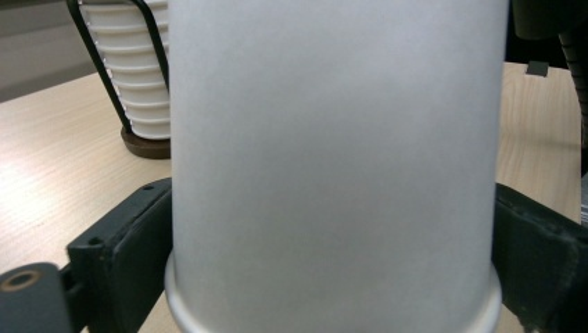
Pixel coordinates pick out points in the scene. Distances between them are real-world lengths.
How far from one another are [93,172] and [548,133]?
39.4cm

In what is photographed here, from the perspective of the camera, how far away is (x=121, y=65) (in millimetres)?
228

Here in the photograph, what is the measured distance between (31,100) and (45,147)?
167mm

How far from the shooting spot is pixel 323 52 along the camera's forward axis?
0.145ft

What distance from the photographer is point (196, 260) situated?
0.200ft

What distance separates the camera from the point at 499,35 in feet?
0.174

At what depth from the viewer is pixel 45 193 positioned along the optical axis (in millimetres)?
237

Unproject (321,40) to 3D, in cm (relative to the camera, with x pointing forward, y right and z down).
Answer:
(4.4, 0.4, -1.8)

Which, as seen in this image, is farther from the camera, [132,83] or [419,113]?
[132,83]

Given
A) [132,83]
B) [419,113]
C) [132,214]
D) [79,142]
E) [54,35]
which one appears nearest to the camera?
[419,113]

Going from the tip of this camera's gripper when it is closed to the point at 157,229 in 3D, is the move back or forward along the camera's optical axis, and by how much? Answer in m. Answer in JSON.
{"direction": "back", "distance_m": 0.039}

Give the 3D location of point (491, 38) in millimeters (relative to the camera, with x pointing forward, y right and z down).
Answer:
(51, 34, -22)

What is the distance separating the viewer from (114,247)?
60 mm

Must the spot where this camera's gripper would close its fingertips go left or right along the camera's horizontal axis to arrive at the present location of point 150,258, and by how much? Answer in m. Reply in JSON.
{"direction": "left", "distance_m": 0.044}

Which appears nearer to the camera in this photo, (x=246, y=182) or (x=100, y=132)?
(x=246, y=182)

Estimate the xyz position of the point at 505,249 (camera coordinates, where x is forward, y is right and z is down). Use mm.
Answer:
(72, 51, 20)

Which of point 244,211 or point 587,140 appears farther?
point 587,140

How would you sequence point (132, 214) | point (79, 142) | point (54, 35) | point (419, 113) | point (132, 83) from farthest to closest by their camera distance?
point (54, 35), point (79, 142), point (132, 83), point (132, 214), point (419, 113)

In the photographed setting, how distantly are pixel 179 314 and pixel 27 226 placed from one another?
0.705 feet

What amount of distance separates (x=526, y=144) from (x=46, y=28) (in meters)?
1.741

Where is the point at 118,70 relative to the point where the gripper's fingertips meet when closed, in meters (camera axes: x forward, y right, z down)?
(0.118, -0.145, -0.082)

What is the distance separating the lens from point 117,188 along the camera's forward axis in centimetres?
23.6

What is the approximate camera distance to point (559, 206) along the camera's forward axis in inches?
7.65

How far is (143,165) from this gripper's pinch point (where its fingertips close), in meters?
0.200

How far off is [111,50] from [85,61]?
5.144 ft

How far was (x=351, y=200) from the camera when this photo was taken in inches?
1.91

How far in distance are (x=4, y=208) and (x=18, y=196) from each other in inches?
0.55
